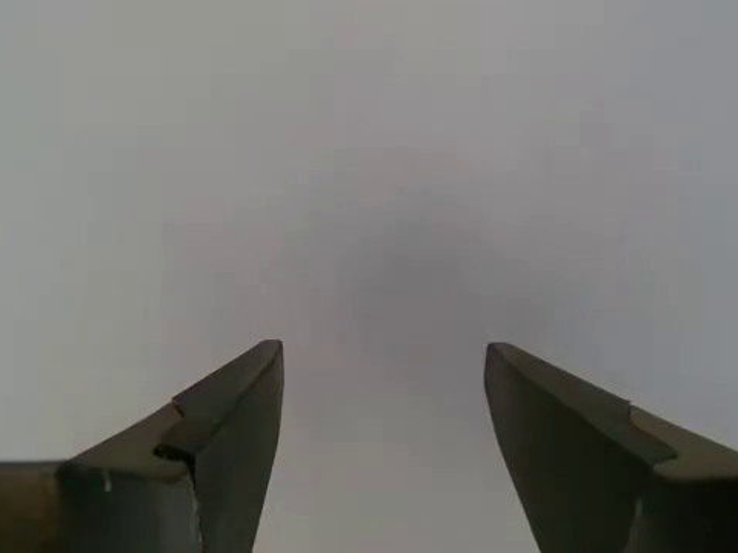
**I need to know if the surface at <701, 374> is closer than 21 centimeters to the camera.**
Yep

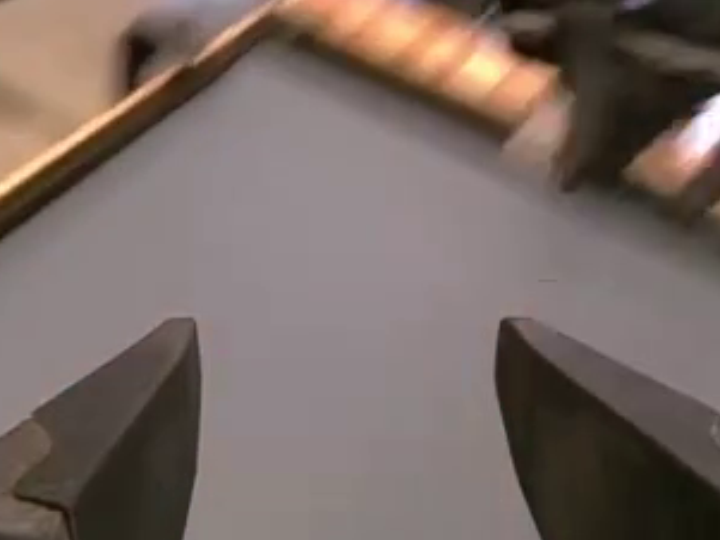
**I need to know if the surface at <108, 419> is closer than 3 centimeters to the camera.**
Nope

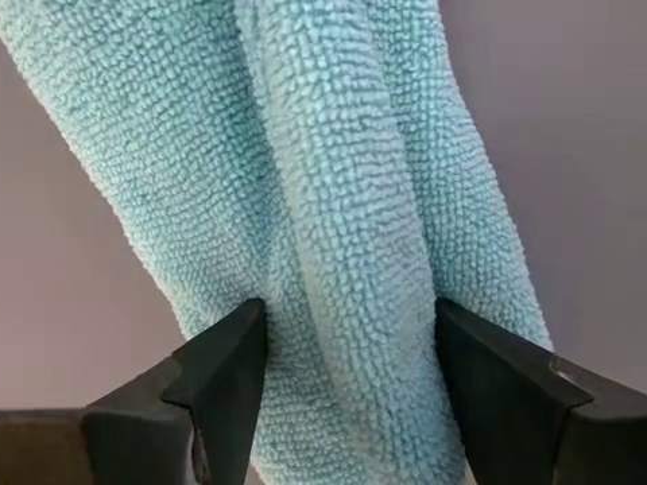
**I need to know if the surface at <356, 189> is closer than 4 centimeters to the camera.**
Nope

